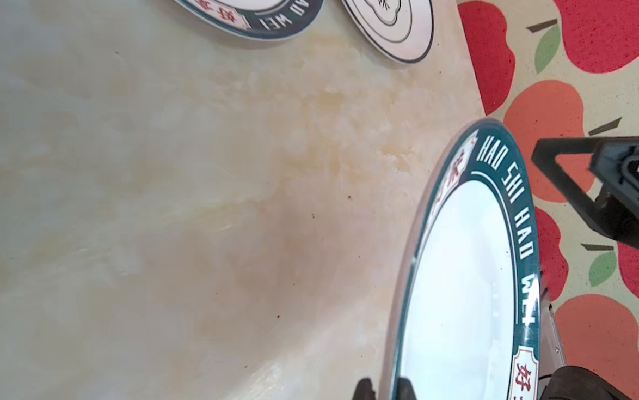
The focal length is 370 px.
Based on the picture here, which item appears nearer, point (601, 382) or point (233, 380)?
point (233, 380)

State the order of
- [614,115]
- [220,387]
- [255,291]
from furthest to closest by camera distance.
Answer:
[614,115] → [255,291] → [220,387]

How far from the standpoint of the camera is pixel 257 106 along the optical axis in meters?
0.29

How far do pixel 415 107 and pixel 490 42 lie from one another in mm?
275

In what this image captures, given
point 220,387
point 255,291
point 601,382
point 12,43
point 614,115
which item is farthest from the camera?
point 614,115

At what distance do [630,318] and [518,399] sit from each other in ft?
1.65

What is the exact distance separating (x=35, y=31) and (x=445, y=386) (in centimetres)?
25.7

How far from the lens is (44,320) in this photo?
0.649 feet

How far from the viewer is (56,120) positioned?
0.696 ft

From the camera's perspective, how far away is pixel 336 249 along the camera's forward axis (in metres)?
0.31

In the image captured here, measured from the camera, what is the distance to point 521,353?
19.7 centimetres

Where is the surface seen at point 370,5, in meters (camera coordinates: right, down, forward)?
(0.056, -0.196, 0.384)

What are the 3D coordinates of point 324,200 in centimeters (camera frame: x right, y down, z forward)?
(0.6, 0.0, 31.2)

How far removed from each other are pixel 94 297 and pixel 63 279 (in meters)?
0.02

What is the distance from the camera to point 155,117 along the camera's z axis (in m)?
0.24

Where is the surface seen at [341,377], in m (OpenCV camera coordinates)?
(0.020, 0.131, 0.296)

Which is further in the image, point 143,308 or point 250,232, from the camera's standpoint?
point 250,232

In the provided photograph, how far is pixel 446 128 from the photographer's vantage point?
459 mm

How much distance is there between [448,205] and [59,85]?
0.681ft

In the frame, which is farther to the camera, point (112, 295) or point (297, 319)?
point (297, 319)

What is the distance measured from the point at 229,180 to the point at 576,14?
21.28 inches

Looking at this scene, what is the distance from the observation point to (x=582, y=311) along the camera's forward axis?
56.5 centimetres

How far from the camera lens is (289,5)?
12.16 inches
